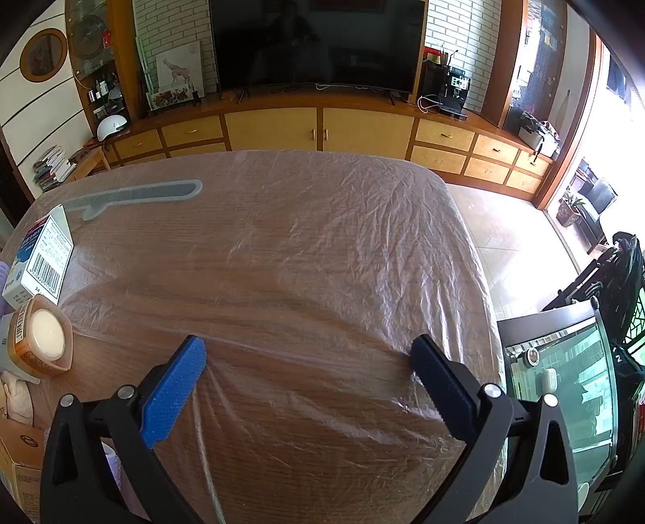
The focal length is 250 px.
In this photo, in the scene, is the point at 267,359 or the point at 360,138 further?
the point at 360,138

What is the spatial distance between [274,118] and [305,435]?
1459mm

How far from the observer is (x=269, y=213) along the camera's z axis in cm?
16.3

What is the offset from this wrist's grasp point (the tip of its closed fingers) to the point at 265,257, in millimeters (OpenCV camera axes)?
(-27, -45, 13)

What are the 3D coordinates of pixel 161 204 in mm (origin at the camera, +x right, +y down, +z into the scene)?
(-125, -56, 174)

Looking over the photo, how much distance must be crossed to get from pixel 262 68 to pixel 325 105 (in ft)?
1.53

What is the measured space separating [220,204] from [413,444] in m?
0.19

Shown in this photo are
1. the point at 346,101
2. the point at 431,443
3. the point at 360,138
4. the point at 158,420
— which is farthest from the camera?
the point at 360,138

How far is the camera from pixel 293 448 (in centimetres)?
8.3

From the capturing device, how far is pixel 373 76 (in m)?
1.09

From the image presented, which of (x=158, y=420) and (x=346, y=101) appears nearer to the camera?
(x=158, y=420)

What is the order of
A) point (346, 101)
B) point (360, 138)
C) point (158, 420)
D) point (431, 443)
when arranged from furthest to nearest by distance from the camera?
1. point (360, 138)
2. point (346, 101)
3. point (431, 443)
4. point (158, 420)

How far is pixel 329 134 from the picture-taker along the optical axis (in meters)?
1.28

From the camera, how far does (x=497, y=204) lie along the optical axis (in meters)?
1.39

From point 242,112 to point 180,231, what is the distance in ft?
4.45

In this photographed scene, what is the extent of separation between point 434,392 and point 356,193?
0.467 feet

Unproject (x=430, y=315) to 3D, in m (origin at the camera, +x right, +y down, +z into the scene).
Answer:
(0.064, 0.023, 0.121)

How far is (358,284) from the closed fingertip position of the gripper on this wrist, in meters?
0.04

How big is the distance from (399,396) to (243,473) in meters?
0.08

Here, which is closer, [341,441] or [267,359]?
[341,441]

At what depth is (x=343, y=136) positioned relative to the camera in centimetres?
128.4

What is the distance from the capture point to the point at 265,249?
0.14m

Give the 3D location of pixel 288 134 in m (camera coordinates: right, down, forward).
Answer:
(-0.129, -0.801, 1.277)

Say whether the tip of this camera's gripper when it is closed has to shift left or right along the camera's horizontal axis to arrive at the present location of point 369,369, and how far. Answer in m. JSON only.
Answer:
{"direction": "right", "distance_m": 0.025}

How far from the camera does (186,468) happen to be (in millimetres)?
74

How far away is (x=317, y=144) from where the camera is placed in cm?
133.4

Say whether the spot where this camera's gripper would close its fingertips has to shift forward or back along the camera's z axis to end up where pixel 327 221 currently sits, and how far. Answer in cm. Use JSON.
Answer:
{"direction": "forward", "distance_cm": 2.9}
